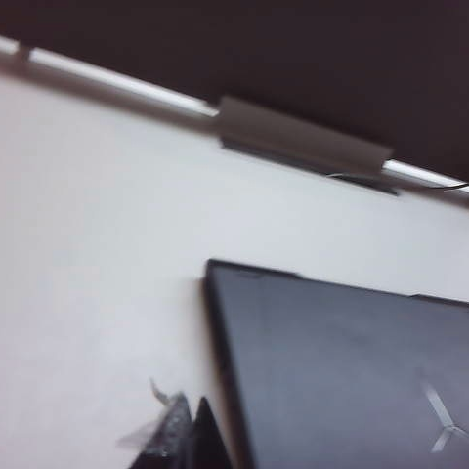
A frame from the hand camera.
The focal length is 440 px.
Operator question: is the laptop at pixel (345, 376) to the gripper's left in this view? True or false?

False.

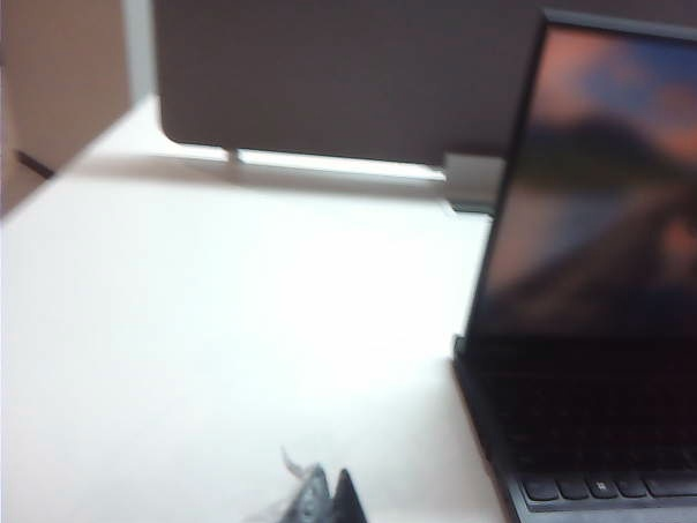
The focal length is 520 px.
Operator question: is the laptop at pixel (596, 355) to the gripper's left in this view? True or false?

False.

